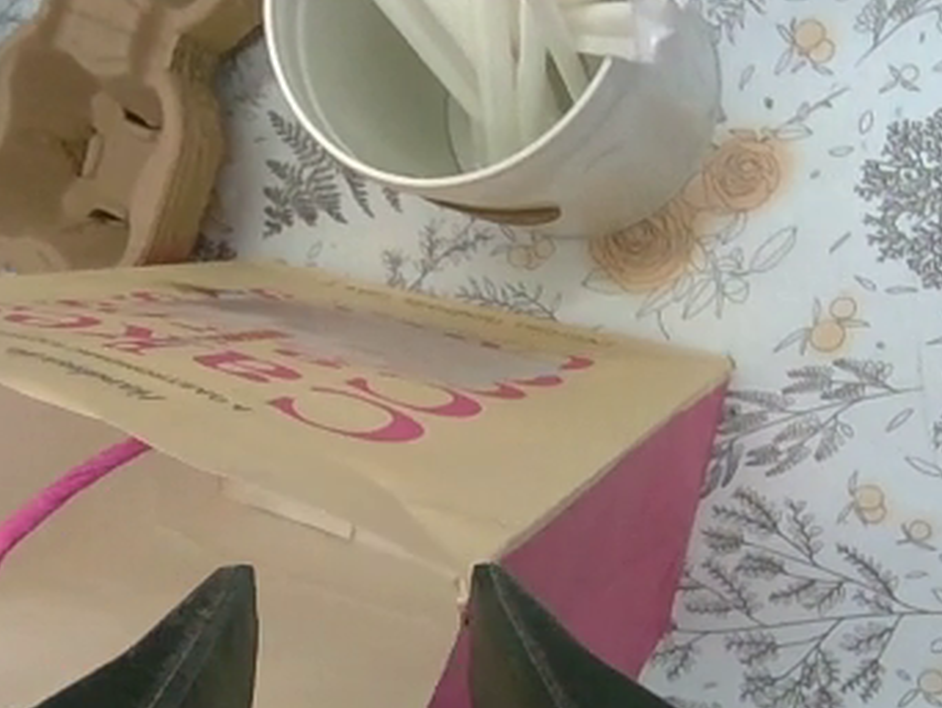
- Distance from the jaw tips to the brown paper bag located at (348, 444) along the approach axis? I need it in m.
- 0.056 m in the pointing direction.
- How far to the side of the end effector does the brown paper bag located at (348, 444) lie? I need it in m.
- My estimate is 0.003 m left.
